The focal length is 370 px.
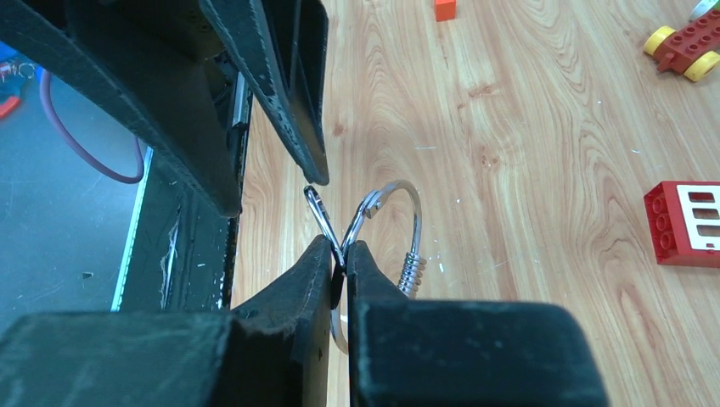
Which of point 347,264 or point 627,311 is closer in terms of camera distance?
point 347,264

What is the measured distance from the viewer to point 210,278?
382 millimetres

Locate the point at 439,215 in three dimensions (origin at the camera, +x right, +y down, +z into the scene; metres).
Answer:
(0.082, 0.014, 0.361)

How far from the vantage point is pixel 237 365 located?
1.41 inches

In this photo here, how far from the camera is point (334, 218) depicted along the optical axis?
38.3 centimetres

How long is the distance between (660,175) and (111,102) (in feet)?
1.386

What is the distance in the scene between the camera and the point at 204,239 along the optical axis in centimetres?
40.3

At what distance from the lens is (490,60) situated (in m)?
0.428

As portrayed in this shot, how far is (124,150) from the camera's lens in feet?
1.583

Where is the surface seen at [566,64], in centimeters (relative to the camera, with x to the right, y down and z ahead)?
(23.5, -15.3, 40.4)

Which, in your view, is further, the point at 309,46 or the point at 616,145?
the point at 616,145

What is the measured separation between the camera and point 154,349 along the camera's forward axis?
0.031 meters

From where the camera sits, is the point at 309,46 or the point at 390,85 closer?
the point at 309,46

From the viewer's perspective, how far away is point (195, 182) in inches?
5.69

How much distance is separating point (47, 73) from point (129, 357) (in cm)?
39.9

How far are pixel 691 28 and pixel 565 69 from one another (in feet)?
0.364

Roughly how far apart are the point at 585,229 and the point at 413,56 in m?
0.278

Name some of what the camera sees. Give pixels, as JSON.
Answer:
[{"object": "keyring", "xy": [409, 203]}]
